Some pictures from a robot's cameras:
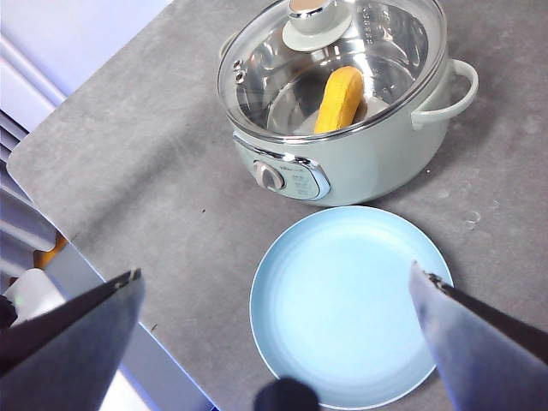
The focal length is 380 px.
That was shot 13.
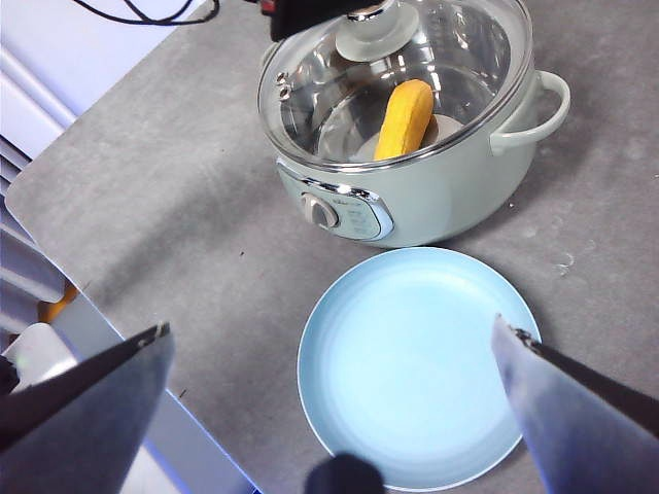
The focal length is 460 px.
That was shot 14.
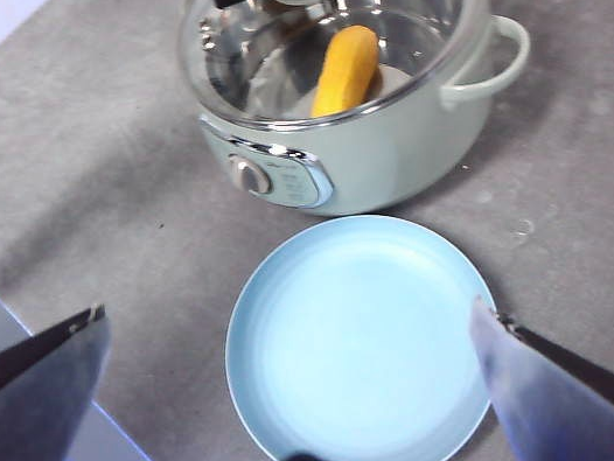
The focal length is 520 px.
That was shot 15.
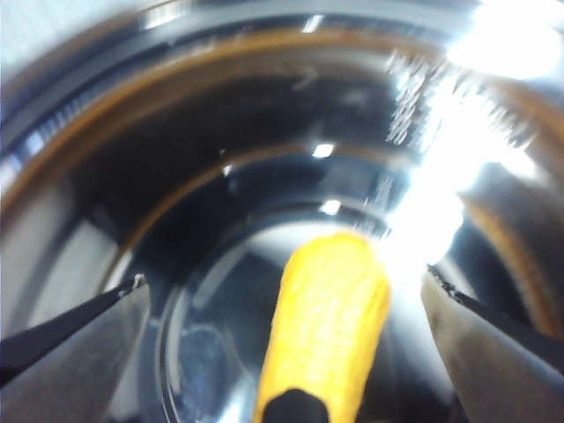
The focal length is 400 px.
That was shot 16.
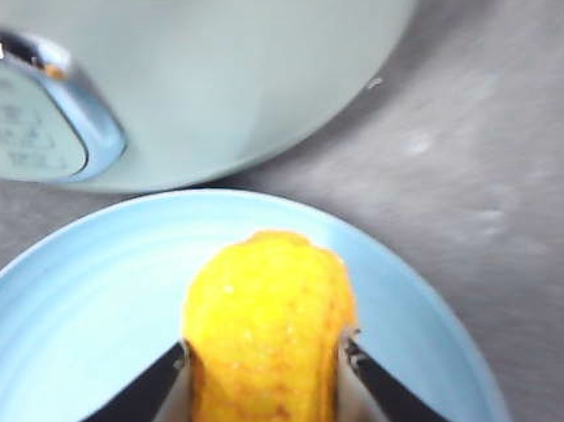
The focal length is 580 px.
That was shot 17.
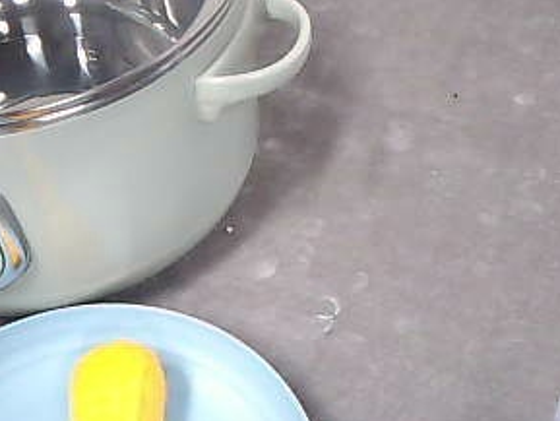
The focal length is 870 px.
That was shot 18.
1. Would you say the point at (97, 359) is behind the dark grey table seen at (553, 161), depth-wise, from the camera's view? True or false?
False
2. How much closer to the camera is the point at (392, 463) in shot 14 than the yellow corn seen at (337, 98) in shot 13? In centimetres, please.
7.1cm
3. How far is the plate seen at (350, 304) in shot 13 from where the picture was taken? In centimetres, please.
Approx. 38.7cm
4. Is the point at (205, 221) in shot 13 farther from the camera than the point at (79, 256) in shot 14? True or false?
False
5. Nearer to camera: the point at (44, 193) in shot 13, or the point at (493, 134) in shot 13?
The point at (493, 134) in shot 13
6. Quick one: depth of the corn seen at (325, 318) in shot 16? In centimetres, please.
Approx. 12.7cm
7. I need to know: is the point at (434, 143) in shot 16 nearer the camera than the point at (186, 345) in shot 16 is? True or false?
True
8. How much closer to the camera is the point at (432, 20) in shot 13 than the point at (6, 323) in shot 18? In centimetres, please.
6.4cm
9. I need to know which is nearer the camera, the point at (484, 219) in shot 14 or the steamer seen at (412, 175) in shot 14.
The steamer seen at (412, 175) in shot 14
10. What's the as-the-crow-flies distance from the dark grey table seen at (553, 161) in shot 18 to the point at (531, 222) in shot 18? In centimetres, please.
Approx. 4.9cm
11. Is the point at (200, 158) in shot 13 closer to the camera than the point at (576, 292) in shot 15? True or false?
False
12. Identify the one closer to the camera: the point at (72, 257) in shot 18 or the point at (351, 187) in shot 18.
The point at (72, 257) in shot 18
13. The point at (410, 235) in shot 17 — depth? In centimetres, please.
Approx. 23.8cm
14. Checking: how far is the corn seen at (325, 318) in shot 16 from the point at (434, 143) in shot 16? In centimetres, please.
Approx. 8.4cm
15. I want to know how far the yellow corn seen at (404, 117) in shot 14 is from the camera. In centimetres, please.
Approx. 42.6cm
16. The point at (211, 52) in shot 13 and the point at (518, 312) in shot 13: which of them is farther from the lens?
The point at (211, 52) in shot 13
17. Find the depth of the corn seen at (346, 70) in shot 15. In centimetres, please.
Approx. 42.3cm
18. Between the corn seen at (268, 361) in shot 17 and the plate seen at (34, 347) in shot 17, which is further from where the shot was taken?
The plate
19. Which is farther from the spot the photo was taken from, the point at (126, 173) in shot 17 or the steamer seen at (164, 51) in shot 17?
The point at (126, 173) in shot 17
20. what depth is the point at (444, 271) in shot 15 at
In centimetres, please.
Approx. 39.7cm
